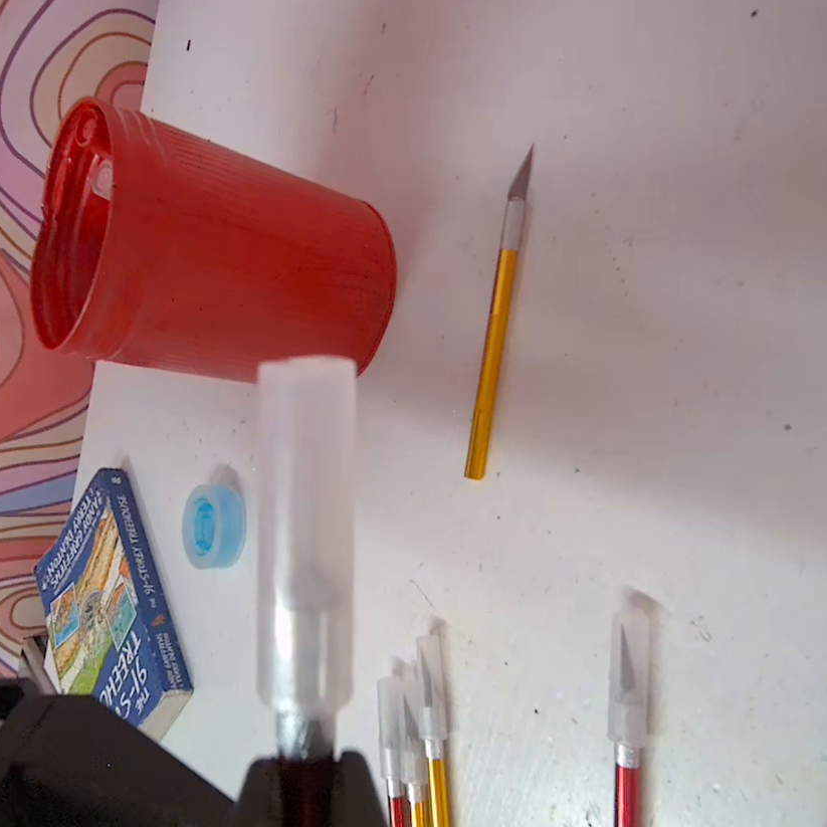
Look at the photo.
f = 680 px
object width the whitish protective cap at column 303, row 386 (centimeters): 1.3
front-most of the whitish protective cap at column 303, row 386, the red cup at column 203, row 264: whitish protective cap
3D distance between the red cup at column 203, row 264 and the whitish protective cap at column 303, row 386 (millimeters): 204
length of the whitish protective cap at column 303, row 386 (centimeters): 4.9
